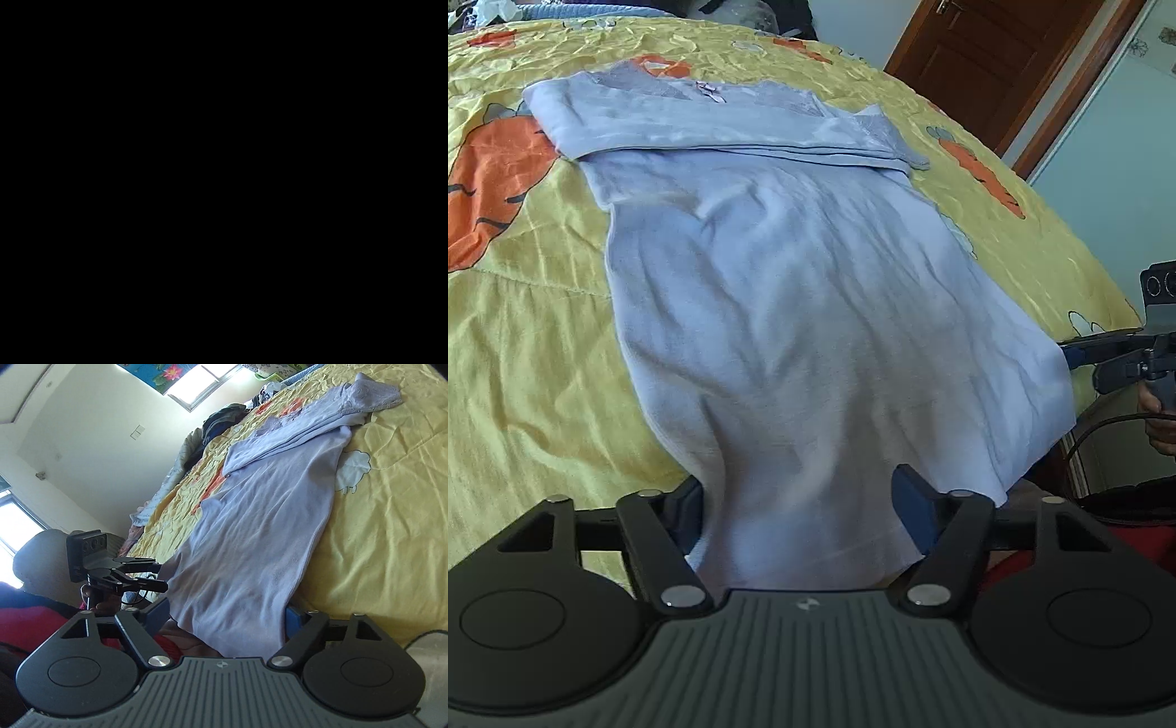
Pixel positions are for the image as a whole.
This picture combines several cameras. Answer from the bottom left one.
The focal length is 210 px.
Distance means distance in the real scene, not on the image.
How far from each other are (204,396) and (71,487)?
1.95m

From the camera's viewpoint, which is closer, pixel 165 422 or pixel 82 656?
pixel 82 656

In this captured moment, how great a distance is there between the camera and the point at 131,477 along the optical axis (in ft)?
7.24

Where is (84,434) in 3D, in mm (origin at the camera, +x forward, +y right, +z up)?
(1799, -1623, 1392)

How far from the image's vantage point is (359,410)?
6.76 inches

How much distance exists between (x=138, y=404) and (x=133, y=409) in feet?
0.27

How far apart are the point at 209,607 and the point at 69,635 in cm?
16.5

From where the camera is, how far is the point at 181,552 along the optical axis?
37.8 centimetres

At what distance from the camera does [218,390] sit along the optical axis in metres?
1.93

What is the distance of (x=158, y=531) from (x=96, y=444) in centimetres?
208.0

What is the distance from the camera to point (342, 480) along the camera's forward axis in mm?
165

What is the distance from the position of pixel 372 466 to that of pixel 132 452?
2.51 m

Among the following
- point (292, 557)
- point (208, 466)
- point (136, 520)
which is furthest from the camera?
point (136, 520)

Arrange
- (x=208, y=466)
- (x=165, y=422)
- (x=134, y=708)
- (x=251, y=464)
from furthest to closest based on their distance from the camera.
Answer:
(x=165, y=422) → (x=208, y=466) → (x=251, y=464) → (x=134, y=708)

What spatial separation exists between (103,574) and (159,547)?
299 millimetres

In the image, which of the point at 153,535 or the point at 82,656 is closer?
the point at 82,656

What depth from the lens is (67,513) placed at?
192.8cm

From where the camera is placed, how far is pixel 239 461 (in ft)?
1.29

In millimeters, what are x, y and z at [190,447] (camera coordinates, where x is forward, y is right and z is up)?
(1355, -221, 744)

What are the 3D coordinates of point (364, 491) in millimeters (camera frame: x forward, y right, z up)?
(139, 119, 51)

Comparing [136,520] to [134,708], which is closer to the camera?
[134,708]

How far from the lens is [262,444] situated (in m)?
0.37

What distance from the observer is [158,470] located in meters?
2.25
